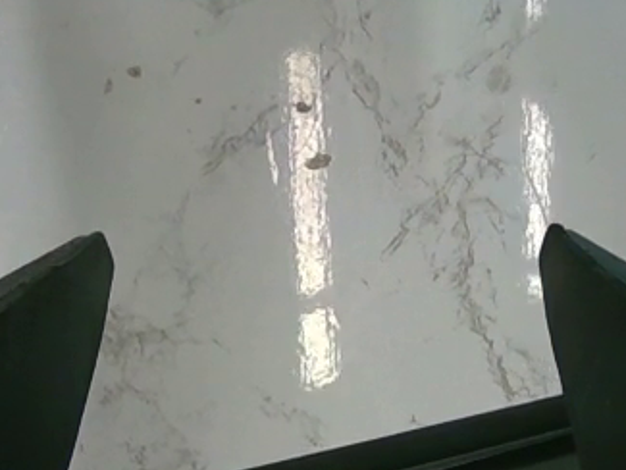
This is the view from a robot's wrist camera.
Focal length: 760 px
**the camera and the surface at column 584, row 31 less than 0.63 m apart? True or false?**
true

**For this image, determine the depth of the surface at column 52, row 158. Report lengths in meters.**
It's about 0.292 m away.

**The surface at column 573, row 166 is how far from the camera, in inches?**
About 14.5 in.

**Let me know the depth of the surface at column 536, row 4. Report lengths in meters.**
The camera is 0.337 m from the surface at column 536, row 4.

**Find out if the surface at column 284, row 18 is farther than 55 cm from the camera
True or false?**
false

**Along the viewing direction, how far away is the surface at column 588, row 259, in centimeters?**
Roughly 12.2 cm.

